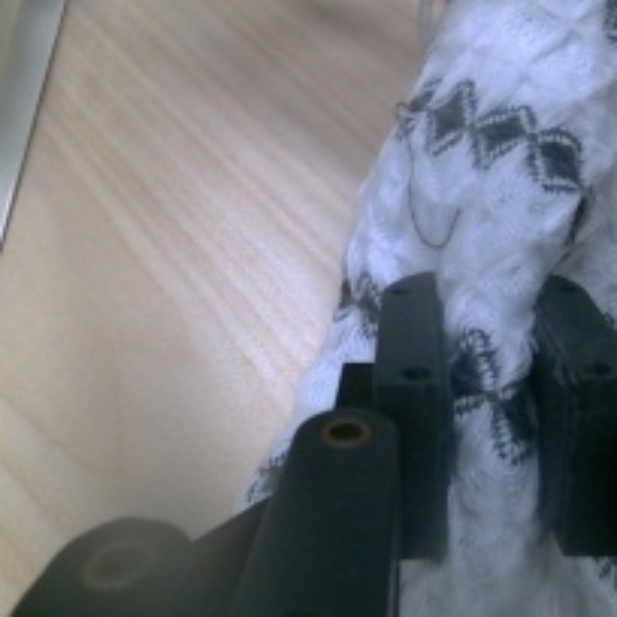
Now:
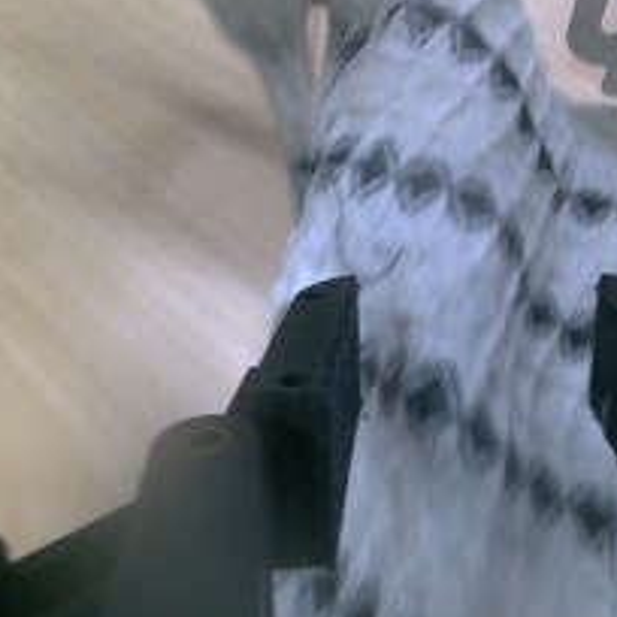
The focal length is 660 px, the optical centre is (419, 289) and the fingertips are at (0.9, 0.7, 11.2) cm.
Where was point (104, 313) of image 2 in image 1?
[207, 189]
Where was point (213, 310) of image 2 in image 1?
[314, 195]
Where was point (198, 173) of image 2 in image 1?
[308, 67]
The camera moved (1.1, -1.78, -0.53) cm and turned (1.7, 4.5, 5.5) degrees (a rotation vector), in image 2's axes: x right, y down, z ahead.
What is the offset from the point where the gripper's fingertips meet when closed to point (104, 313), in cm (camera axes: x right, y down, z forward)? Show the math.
Same point in image 1: (207, 189)
Lens distortion: small
Corrected for the turn = (207, 189) rotated by (-1.7, -4.5, -5.5) degrees = (141, 230)
Disparity in y = 230 - 313 = -83 px
Pixels from centre = 230 - 289 = -59 px
Depth = (focal length * move down - pixels from centre * move ahead) / disparity = (660 * (-1.78) - (-59) * (-0.53)) / (-83) = (-1174.8 - 31.27) / (-83) = -1206.07 / (-83) = 14.5 cm
Right of the camera = (x - centre x) * depth / focal length = (104 - 419) * 14.5 / 660 = -6.9 cm
Down from the camera = (y - centre y) * depth / focal length = (313 - 289) * 14.5 / 660 = 0.5 cm
From the fingertips = (right, down, depth) - fingertips = (-6.9, 0.5, 14.5) - (0.9, 0.7, 11.2) = (-7.8, -0.2, 3.3) cm
Would the fingertips close on that exact spot? no
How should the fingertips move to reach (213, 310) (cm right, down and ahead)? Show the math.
Same point in image 1: (314, 195)
Lens distortion: small
Corrected for the turn = (314, 195) rotated by (-1.7, -4.5, -5.5) degrees = (253, 227)
Disparity in y = 227 - 310 = -83 px
Pixels from centre = 227 - 289 = -62 px
Depth = (focal length * move down - pixels from centre * move ahead) / disparity = (660 * (-1.78) - (-62) * (-0.53)) / (-83) = (-1174.8 - 32.86) / (-83) = -1207.66 / (-83) = 14.6 cm
Right of the camera = (x - centre x) * depth / focal length = (213 - 419) * 14.6 / 660 = -4.6 cm
Down from the camera = (y - centre y) * depth / focal length = (310 - 289) * 14.6 / 660 = 0.5 cm
From the fingertips = (right, down, depth) - fingertips = (-4.6, 0.5, 14.6) - (0.9, 0.7, 11.2) = (-5.5, -0.2, 3.4) cm
Would the fingertips close on that exact spot? no
